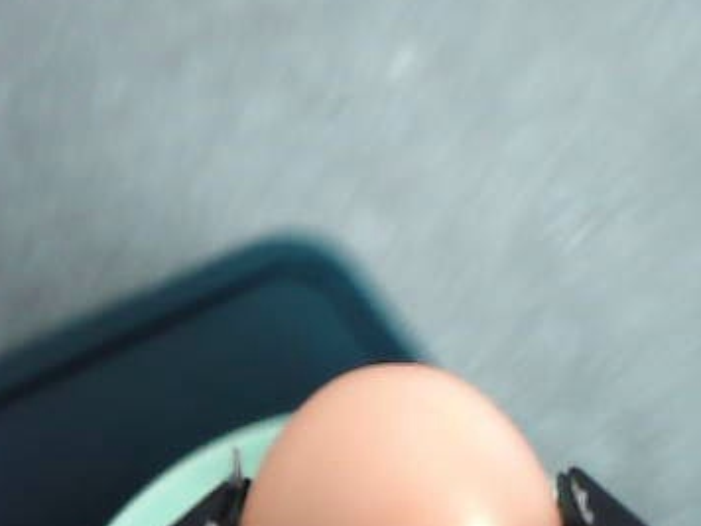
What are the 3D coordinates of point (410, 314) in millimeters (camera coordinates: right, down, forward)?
(21, 18, 308)

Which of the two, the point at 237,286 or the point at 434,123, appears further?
the point at 434,123

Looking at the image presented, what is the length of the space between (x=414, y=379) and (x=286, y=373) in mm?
177

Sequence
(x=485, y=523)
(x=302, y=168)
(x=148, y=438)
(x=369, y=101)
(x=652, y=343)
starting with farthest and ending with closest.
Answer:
(x=369, y=101), (x=302, y=168), (x=652, y=343), (x=148, y=438), (x=485, y=523)

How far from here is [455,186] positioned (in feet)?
1.12

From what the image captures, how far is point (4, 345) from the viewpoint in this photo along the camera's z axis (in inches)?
11.16

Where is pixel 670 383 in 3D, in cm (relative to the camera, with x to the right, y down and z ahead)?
(11.3, 4.2, 30.9)

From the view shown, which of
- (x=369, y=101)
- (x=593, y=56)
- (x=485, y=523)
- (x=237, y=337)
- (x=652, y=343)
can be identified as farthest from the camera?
(x=593, y=56)

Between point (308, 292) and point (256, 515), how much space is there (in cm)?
19.6

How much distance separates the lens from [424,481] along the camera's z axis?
0.334 feet

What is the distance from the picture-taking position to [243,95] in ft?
1.16

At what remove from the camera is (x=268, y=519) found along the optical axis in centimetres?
10.7

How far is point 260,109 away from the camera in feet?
1.15

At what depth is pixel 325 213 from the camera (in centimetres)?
32.7

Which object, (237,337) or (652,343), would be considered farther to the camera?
(652,343)

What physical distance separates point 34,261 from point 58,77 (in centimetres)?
8.1

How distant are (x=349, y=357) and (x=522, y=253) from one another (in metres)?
0.08

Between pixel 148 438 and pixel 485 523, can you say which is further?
pixel 148 438

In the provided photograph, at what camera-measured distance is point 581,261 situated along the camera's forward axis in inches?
13.04

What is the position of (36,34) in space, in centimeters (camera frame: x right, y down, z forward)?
(-11.9, -8.7, 35.5)

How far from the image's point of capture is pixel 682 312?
32.5 centimetres

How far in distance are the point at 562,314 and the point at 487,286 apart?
0.094 feet

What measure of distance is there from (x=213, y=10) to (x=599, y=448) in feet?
0.76
